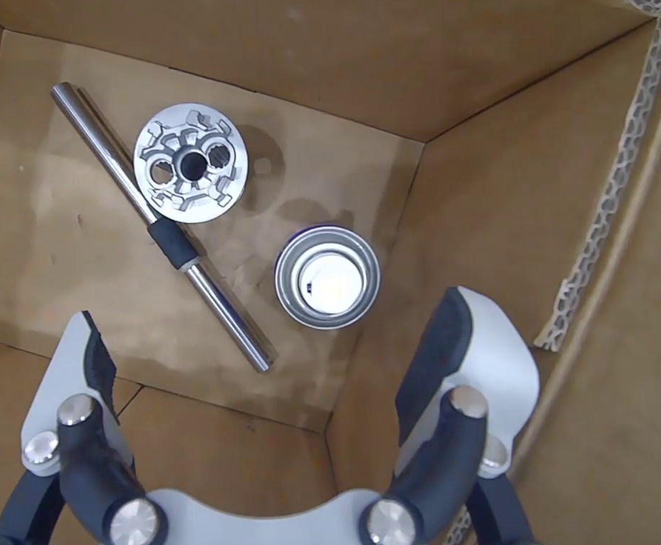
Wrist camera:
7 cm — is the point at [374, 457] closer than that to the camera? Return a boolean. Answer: False
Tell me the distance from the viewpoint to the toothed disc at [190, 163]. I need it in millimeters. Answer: Around 165 mm.
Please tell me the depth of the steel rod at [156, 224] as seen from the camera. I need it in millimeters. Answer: Around 201 mm.
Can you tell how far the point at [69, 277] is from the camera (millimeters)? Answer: Around 215 mm.
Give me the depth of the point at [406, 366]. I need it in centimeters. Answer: Around 17.6 cm.
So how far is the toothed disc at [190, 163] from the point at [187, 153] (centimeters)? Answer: Around 0.5 cm.
